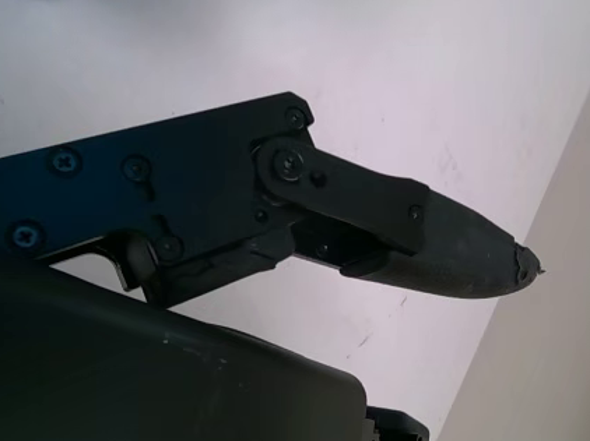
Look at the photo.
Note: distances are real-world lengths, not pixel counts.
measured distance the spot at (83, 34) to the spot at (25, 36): 20mm
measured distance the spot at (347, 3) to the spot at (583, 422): 442mm
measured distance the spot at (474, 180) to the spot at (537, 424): 253mm
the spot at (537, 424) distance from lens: 513mm
